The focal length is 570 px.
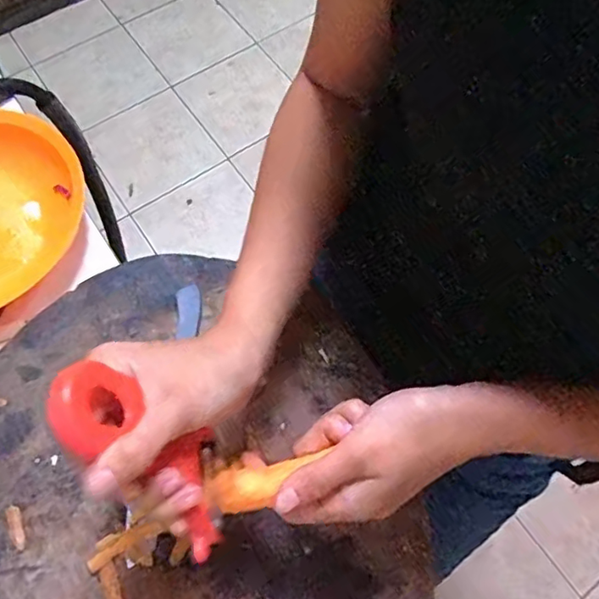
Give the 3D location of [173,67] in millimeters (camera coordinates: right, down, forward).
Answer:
(-362, -667, 1528)

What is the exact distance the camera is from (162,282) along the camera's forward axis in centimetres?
43.6

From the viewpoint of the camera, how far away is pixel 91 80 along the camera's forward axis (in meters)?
1.473

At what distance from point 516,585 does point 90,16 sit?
173.9cm

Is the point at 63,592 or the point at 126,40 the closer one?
the point at 63,592

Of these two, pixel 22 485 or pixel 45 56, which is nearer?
pixel 22 485

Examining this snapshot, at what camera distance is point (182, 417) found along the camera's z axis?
258 millimetres

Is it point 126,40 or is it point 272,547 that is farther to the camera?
point 126,40

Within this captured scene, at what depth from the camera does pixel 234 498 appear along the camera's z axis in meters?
0.307

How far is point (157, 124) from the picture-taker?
1.459m

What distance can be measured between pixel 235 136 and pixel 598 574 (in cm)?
121.0

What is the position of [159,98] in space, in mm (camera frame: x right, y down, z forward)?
(-387, -556, 1480)

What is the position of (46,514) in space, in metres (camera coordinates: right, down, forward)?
(-0.168, 0.141, 0.379)

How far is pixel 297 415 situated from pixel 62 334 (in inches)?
7.29

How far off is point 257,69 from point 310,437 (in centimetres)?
142.8

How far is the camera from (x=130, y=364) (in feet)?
0.871

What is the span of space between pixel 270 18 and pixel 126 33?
0.433 meters

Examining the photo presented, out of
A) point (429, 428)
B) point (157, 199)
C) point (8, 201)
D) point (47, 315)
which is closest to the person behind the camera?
point (429, 428)

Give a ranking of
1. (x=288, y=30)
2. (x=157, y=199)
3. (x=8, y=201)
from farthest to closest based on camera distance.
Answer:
1. (x=288, y=30)
2. (x=157, y=199)
3. (x=8, y=201)

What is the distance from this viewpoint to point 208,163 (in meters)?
1.436

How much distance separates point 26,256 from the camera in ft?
1.601

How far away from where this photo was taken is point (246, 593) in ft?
1.231

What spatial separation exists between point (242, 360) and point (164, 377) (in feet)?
0.149
